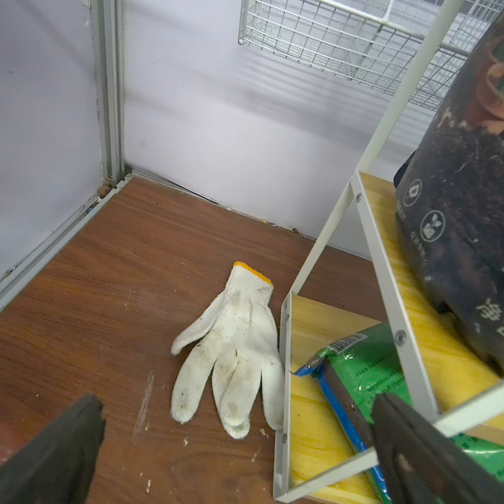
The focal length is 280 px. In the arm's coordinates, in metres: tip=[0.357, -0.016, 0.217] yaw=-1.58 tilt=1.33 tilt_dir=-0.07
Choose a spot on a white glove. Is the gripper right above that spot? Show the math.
White glove: at (236, 350)
Where the gripper would land: below the image
Error right in the image ≈ 0.050 m
Error up in the image ≈ 0.127 m
Image right, in the arm's axes = (cos(yaw), sin(yaw)) = (cos(-1.58), sin(-1.58)) = (-0.009, -1.000)
Image up, in the arm's axes = (-sin(yaw), cos(yaw)) = (1.000, -0.009)
Move = error right × image right + error up × image up = 0.050 × (-0.009, -1.000) + 0.127 × (1.000, -0.009) = (0.127, -0.051) m
Goal = tip + move = (0.357, -0.016) + (0.127, -0.051) = (0.484, -0.067) m
Distance to move = √(0.127² + (-0.051)²) = 0.137 m
Lined up (within 0.02 m)? 0.137 ≥ 0.02, so no
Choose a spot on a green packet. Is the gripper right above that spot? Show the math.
Green packet: at (353, 368)
Where the gripper would land: below the image
Error right in the image ≈ 0.135 m
Error up in the image ≈ 0.082 m
Image right, in the arm's axes = (cos(yaw), sin(yaw)) = (cos(-1.58), sin(-1.58)) = (-0.009, -1.000)
Image up, in the arm's axes = (-sin(yaw), cos(yaw)) = (1.000, -0.009)
Move = error right × image right + error up × image up = 0.135 × (-0.009, -1.000) + 0.082 × (1.000, -0.009) = (0.081, -0.136) m
Goal = tip + move = (0.357, -0.016) + (0.081, -0.136) = (0.438, -0.152) m
Distance to move = √(0.081² + (-0.136)²) = 0.158 m
Lined up (within 0.02 m)? 0.158 ≥ 0.02, so no
